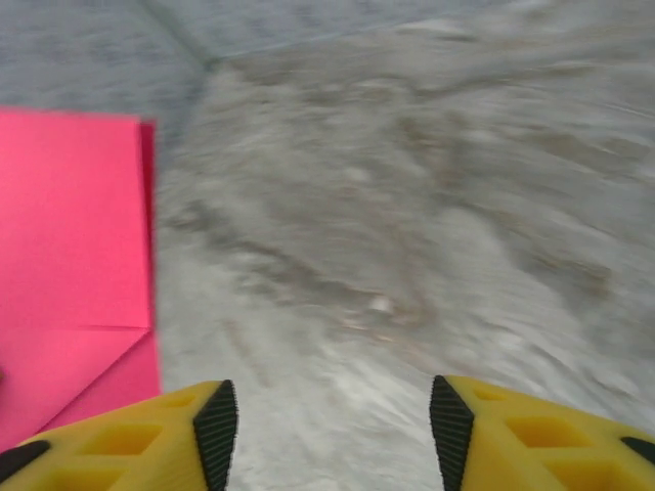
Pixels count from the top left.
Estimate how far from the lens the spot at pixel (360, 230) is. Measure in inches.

19.0

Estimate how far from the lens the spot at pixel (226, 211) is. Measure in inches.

24.8

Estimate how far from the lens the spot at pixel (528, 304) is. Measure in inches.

14.1

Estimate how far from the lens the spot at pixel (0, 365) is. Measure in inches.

7.3

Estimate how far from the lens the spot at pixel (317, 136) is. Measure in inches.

23.1

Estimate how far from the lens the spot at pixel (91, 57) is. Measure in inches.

28.1

